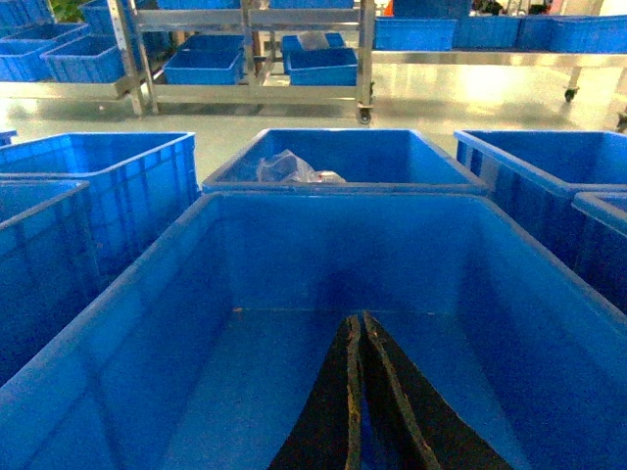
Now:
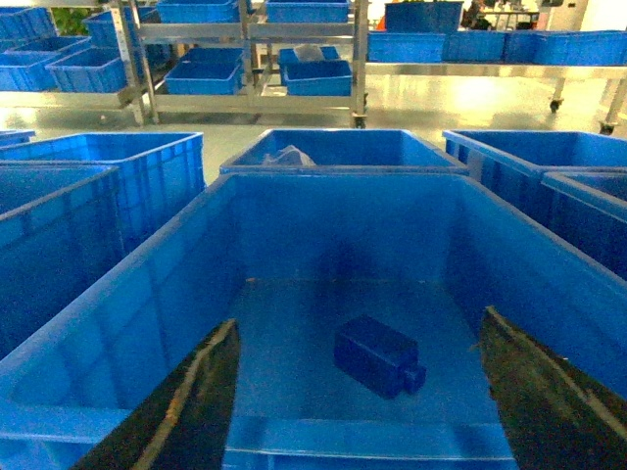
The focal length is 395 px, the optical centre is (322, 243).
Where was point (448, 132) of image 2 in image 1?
[460, 132]
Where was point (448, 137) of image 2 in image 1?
[460, 138]
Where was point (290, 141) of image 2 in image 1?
[288, 142]
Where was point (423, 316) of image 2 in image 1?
[432, 361]
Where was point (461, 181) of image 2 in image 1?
[478, 204]
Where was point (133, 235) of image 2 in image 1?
[111, 254]
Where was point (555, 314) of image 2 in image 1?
[606, 408]
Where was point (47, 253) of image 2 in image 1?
out of view
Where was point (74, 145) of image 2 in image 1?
[57, 146]
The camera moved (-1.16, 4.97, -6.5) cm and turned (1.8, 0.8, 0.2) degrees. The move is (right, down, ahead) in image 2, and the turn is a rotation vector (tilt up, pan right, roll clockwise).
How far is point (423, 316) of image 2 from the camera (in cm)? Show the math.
Match in image 1: (432, 361)
Lens distortion: small
With the camera's turn undone = (432, 361) rotated by (-1.8, -0.8, -0.2) degrees = (428, 374)
Shift in y = 374 - 316 = 58 px
Pixels from centre = 374 - 243 = 131 px
Depth = (focal length · move down - pixels from centre · move ahead) / shift = (395 · 4.97 - 131 · (-6.5)) / 58 = (1963.15 - (-851.5)) / 58 = 2814.65 / 58 = 48.5 cm
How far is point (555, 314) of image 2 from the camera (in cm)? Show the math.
Match in image 1: (606, 408)
Lens distortion: small
With the camera's turn undone = (606, 408) rotated by (-1.8, -0.8, -0.2) degrees = (602, 420)
Shift in y = 420 - 314 = 106 px
Pixels from centre = 420 - 243 = 177 px
Depth = (focal length · move down - pixels from centre · move ahead) / shift = (395 · 4.97 - 177 · (-6.5)) / 106 = (1963.15 - (-1150.5)) / 106 = 3113.65 / 106 = 29.4 cm
